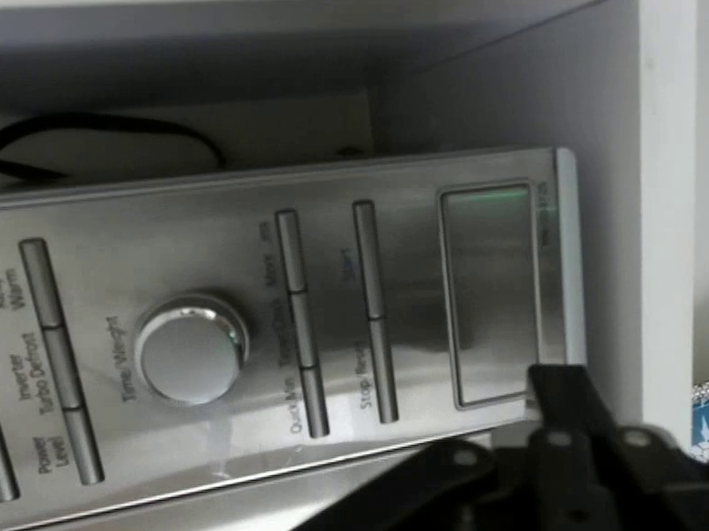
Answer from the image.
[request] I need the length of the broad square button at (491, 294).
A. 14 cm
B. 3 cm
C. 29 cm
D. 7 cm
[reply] D
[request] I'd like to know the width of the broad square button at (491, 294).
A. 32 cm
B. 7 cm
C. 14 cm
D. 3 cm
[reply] D
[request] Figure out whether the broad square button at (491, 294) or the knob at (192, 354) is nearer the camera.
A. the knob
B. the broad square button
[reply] A
